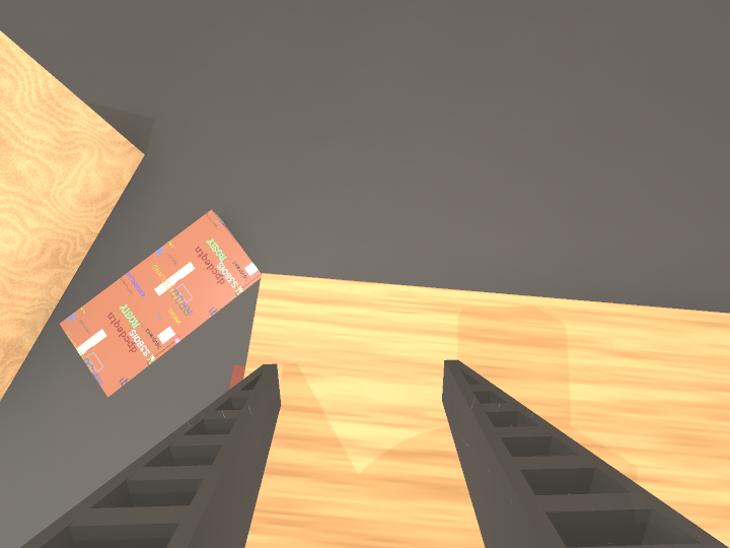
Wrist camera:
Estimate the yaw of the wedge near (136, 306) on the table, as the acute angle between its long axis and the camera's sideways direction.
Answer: Roughly 39°.
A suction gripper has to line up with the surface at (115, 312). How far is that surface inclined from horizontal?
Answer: Roughly 10°.
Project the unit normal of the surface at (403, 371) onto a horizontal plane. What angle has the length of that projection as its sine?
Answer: Roughly 8°.
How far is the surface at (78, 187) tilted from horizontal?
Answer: Roughly 90°.
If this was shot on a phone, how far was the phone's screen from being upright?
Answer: Roughly 72°.
